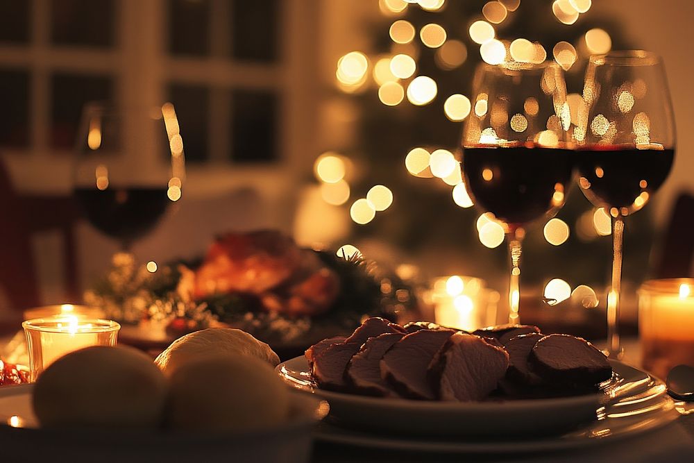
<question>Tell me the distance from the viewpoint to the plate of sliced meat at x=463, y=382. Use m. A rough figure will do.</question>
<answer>0.86 meters</answer>
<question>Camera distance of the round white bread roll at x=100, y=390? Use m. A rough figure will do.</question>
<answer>0.76 meters</answer>
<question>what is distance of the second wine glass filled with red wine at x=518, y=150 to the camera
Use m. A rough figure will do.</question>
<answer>1.21 meters</answer>
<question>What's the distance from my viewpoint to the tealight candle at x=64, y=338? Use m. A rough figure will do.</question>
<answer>0.98 meters</answer>
